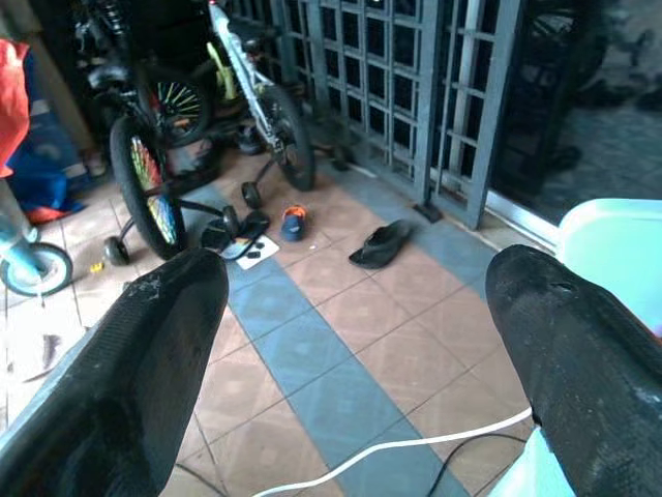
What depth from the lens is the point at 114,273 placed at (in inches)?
49.60

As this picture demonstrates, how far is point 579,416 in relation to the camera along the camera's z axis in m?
0.068

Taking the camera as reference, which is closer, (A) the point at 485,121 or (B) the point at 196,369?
(B) the point at 196,369

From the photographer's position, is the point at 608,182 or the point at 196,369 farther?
the point at 608,182

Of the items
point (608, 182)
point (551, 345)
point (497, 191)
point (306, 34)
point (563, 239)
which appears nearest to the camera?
point (551, 345)

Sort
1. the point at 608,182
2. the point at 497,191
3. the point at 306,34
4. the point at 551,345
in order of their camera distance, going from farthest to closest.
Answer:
1. the point at 306,34
2. the point at 497,191
3. the point at 608,182
4. the point at 551,345

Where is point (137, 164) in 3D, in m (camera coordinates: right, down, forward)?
(-0.558, -0.239, 1.191)

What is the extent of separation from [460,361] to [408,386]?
135 millimetres

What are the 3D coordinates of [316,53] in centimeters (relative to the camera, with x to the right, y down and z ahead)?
(-5.8, -69.8, 149.5)

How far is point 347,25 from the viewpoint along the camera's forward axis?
131.7 cm

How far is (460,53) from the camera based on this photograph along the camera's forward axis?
1.060m

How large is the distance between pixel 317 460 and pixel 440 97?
94.4 centimetres

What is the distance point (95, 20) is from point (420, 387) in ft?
4.473

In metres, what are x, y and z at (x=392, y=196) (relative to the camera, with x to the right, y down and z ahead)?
(0.199, -0.170, 1.382)

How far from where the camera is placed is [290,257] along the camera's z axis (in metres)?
1.229

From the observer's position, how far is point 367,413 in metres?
0.879

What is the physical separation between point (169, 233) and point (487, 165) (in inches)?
36.08

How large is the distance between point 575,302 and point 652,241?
31.4 cm

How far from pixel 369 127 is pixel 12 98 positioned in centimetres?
117.4

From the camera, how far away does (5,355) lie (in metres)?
1.080

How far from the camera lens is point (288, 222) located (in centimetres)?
127.7

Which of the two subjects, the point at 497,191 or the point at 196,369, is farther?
the point at 497,191

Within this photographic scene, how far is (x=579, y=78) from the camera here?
36.96 inches
